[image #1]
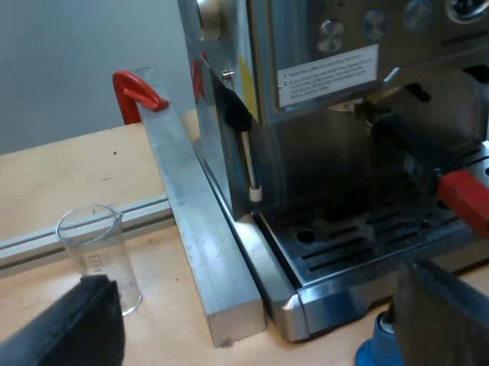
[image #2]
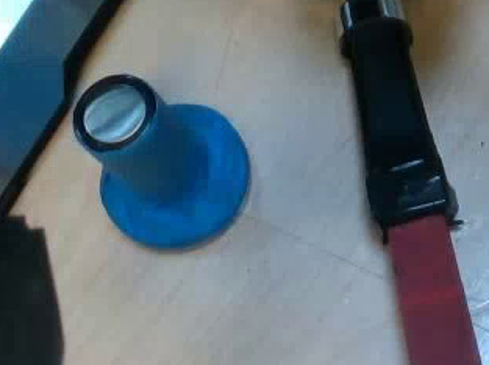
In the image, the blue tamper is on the left.
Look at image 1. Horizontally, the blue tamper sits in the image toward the right.
